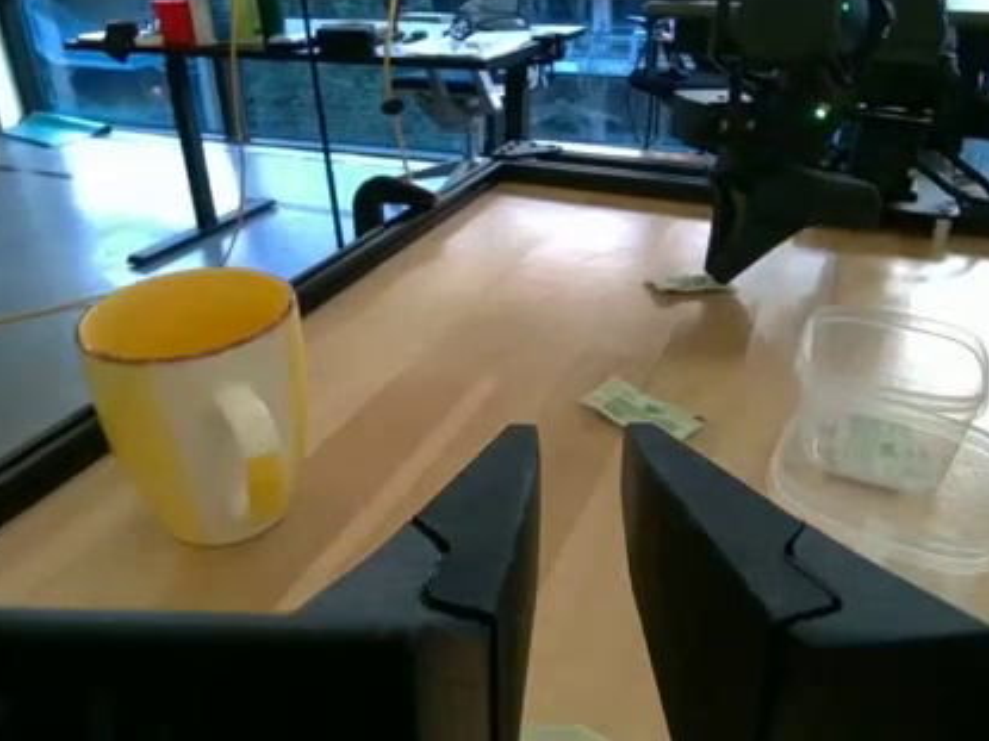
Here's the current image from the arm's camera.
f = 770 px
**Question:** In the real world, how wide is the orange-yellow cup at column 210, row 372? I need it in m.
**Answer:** 0.079 m

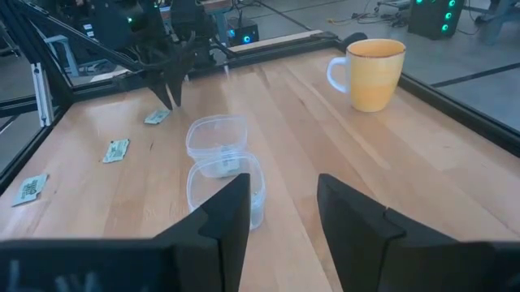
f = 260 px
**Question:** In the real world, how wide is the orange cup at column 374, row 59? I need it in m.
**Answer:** 0.111 m

